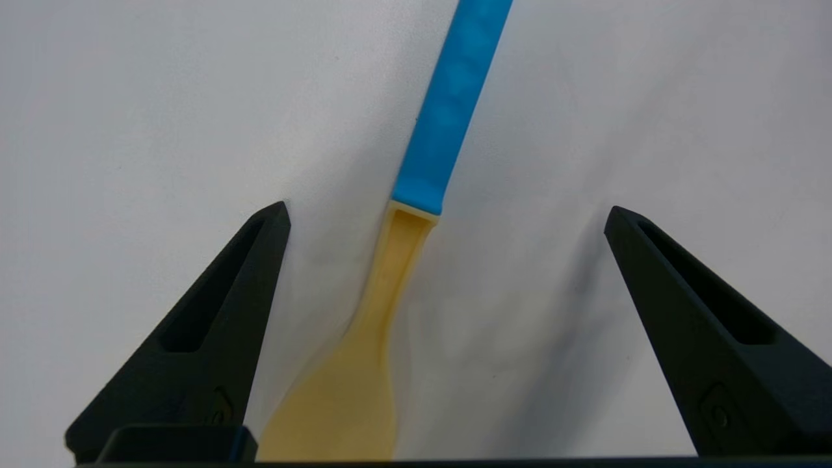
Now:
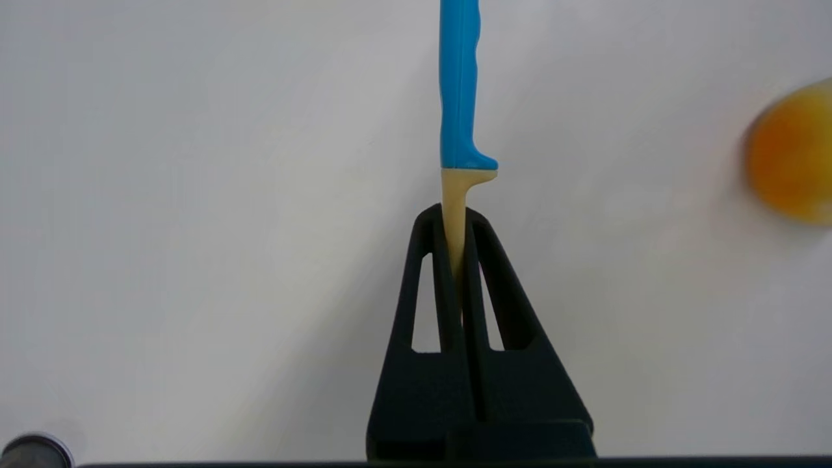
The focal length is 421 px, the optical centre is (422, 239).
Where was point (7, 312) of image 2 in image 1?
out of view
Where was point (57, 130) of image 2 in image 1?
out of view
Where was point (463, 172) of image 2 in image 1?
moved
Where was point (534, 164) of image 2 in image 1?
[664, 108]
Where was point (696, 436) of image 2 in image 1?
out of view
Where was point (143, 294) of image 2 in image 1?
[48, 385]
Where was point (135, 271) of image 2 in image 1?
[27, 350]
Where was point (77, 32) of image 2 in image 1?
out of view
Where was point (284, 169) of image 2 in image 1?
[266, 151]
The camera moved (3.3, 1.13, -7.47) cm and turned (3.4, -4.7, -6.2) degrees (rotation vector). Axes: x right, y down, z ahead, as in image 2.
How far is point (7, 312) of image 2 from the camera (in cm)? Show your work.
Match in image 1: out of view, so can't triangulate
Depth by eye ≈ 20.0 cm
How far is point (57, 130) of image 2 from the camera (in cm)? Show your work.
Match in image 1: out of view, so can't triangulate
Depth by eye ≈ 19.0 cm
